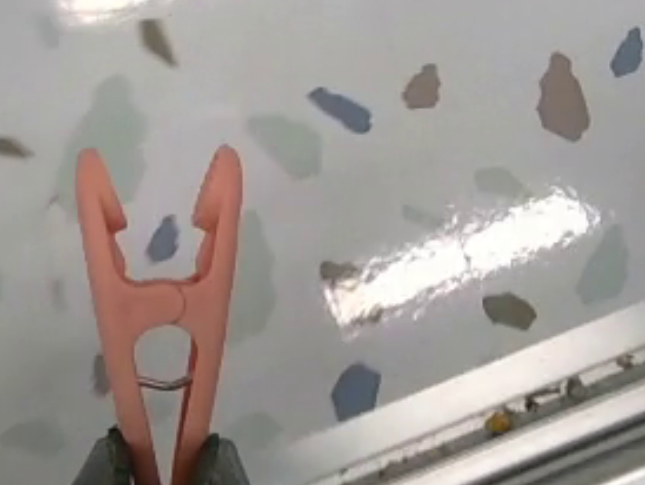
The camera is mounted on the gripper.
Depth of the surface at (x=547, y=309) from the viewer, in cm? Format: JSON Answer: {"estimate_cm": 23.4}
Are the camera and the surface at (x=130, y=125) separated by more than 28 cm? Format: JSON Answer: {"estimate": false}
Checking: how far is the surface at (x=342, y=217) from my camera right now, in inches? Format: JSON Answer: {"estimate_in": 8.8}
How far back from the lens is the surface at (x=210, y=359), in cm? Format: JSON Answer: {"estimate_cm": 14.1}
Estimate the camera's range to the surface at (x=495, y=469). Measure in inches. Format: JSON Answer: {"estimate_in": 9.4}
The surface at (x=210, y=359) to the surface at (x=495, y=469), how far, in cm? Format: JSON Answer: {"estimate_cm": 12.2}
